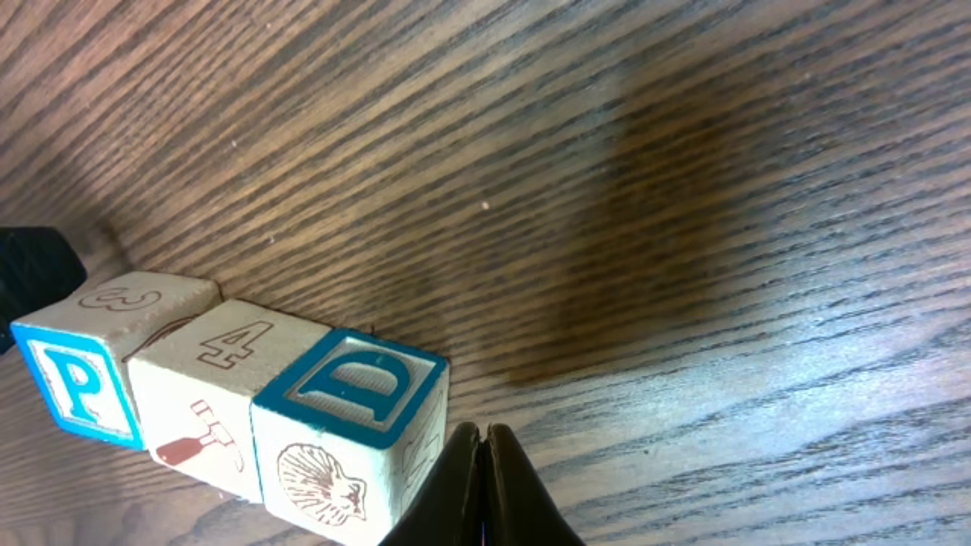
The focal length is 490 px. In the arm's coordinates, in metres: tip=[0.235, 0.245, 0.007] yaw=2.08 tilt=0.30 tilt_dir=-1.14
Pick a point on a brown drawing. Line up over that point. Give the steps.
Brown drawing: at (325, 493)
Going straight down, the gripper lands at: (503, 396)
Error right in the picture: about -0.027 m
Error up in the picture: about -0.008 m
Picture right, in the arm's axes = (cos(yaw), sin(yaw)) = (cos(2.08), sin(2.08)) = (-0.487, 0.873)
Picture up, in the arm's axes = (-sin(yaw), cos(yaw)) = (-0.873, -0.487)
Move = error right * picture right + error up * picture up = -0.027 * (-0.487, 0.873) + (-0.008) * (-0.873, -0.487) = (0.020, -0.020) m
New position = tip + move = (0.235, 0.245) + (0.020, -0.020) = (0.255, 0.225) m
Distance to move = sqrt(0.020^2 + (-0.020)^2) = 0.028 m
Lined up before the move (within 0.02 m)? 0.028 >= 0.02, so no
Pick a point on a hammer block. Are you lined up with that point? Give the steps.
Hammer block: at (204, 370)
Going straight down, the gripper lands at: (503, 396)
Error right in the picture: about -0.056 m
Error up in the picture: about 0.012 m
Picture right, in the arm's axes = (cos(yaw), sin(yaw)) = (cos(2.08), sin(2.08)) = (-0.487, 0.873)
Picture up, in the arm's axes = (-sin(yaw), cos(yaw)) = (-0.873, -0.487)
Move = error right * picture right + error up * picture up = -0.056 * (-0.487, 0.873) + 0.012 * (-0.873, -0.487) = (0.017, -0.055) m
New position = tip + move = (0.235, 0.245) + (0.017, -0.055) = (0.252, 0.190) m
Distance to move = sqrt(0.017^2 + (-0.055)^2) = 0.058 m
Lined up (within 0.02 m)? 0.058 >= 0.02, so no
